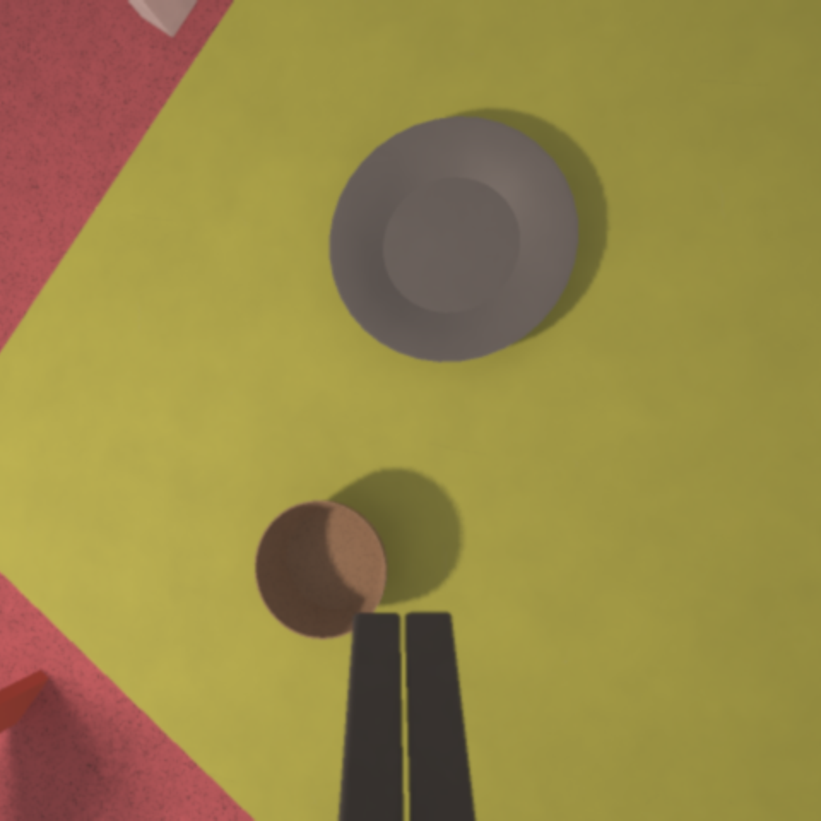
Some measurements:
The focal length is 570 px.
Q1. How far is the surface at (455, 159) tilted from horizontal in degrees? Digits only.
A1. 22

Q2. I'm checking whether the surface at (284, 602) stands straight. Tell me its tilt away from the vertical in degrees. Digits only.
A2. 14

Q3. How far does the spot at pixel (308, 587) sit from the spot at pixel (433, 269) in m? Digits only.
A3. 0.276

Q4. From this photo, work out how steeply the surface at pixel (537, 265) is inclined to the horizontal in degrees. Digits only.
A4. 21

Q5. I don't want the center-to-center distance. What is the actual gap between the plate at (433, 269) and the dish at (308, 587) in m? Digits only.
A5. 0.124

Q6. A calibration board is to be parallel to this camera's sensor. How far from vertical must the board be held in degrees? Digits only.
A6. 81

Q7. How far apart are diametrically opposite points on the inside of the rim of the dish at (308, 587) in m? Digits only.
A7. 0.099

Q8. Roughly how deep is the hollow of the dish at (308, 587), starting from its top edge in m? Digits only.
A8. 0.040

